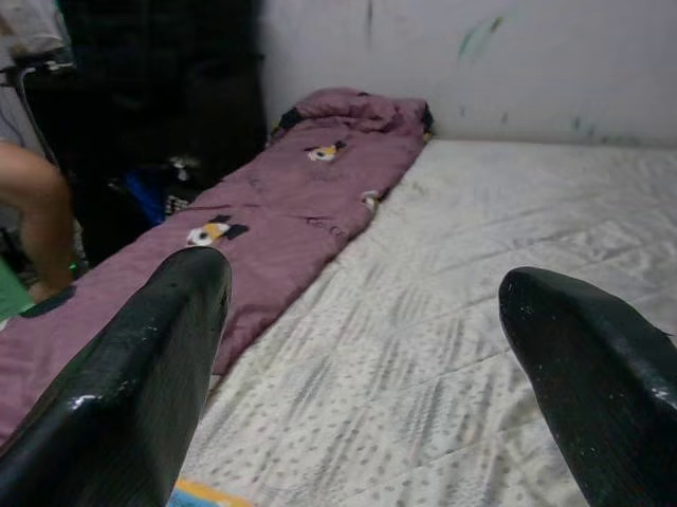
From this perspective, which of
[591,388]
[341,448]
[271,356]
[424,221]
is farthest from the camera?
[424,221]

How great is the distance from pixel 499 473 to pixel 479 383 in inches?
4.35

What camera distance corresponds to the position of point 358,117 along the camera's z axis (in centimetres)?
126.2

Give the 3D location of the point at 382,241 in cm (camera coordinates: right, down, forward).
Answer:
(7.6, -2.5, 80.8)

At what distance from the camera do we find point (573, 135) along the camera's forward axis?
1.154m

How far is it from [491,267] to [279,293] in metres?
0.344

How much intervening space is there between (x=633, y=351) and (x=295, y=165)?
107.8 centimetres

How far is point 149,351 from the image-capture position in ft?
0.205

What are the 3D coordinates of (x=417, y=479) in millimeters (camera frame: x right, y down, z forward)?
(74, 219, 420)

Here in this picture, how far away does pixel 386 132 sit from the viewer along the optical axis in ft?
4.019

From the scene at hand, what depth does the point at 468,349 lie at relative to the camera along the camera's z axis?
55.8 cm

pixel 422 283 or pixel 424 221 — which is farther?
pixel 424 221

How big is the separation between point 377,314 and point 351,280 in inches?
3.83

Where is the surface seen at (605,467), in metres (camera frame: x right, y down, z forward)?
(0.041, 0.033, 0.067)

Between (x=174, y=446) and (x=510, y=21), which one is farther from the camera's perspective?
(x=510, y=21)

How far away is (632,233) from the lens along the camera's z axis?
2.487 feet

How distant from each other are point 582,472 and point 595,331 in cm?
2.5

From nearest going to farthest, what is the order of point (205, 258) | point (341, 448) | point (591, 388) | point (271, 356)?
point (591, 388)
point (205, 258)
point (341, 448)
point (271, 356)

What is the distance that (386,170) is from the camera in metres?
1.025

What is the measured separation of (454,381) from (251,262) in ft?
1.282

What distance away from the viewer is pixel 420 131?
1.197 meters

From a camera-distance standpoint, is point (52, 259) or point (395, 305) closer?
point (395, 305)

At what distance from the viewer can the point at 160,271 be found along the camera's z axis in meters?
0.087
